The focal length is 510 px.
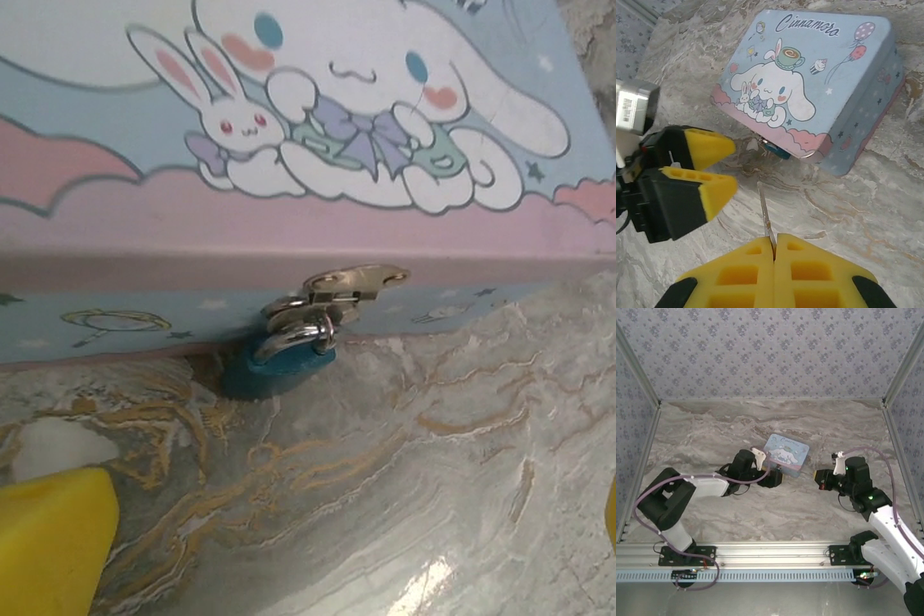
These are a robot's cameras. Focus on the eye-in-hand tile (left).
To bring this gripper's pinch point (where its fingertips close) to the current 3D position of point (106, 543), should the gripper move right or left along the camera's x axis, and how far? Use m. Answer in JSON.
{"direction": "left", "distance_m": 0.047}

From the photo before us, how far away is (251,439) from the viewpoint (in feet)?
0.47

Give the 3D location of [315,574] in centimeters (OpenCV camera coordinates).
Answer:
(0.2, 7.3, 13.8)

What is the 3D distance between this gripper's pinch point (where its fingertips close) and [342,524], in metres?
0.06

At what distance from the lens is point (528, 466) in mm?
179

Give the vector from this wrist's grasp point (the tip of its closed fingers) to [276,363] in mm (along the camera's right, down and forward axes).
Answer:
(-17, -21, 34)

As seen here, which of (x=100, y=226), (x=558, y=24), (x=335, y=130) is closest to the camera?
(x=100, y=226)

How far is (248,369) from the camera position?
129mm

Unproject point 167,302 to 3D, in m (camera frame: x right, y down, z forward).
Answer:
(-0.026, -0.001, 0.097)

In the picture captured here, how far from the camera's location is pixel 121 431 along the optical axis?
13.2 centimetres

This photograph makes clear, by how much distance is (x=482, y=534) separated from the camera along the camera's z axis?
162mm

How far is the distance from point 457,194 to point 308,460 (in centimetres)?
8.8

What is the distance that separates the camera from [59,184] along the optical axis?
7.1cm

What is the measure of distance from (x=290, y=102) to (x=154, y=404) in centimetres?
8.7

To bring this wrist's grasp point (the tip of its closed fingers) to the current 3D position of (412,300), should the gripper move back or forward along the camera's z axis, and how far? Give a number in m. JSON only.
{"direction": "forward", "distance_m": 0.033}

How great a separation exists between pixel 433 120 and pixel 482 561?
0.14m

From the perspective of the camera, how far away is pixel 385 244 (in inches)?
3.54

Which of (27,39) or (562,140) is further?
(562,140)

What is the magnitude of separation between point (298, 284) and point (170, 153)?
0.107 feet

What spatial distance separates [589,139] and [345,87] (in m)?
0.08

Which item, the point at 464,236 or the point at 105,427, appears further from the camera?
the point at 105,427

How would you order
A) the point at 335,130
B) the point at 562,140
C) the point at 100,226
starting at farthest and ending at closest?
the point at 562,140 → the point at 335,130 → the point at 100,226

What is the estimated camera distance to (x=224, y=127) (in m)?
0.08

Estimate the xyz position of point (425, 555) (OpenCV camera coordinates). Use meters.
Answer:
(0.036, 0.077, 0.152)

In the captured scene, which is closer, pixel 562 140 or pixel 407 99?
pixel 407 99

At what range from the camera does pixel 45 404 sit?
128 millimetres
